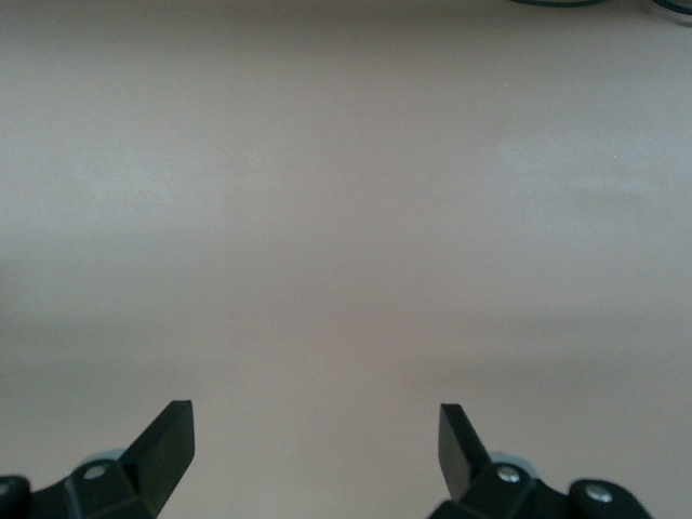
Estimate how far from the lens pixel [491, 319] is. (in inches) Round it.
22 in
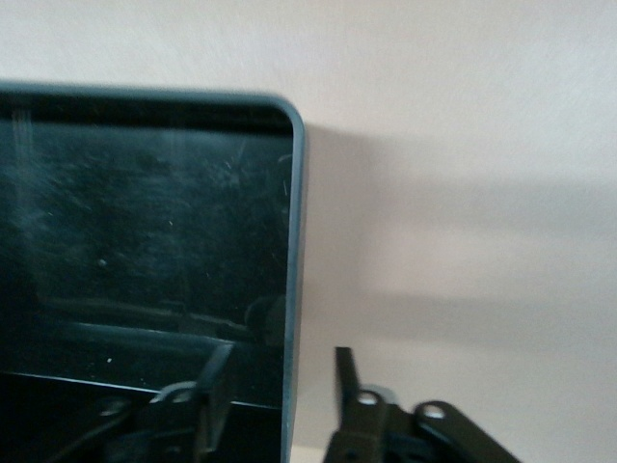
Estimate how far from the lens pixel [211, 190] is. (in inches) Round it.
10 in
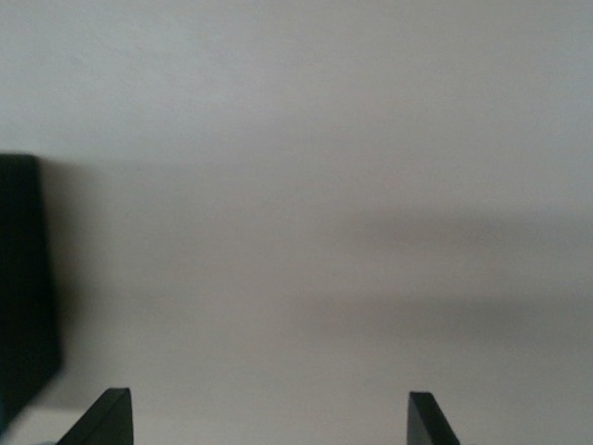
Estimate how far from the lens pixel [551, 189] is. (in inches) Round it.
15 in
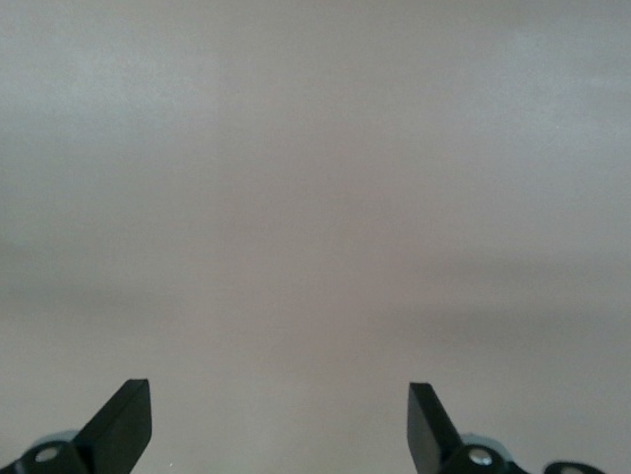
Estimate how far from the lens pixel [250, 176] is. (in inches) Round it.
22 in
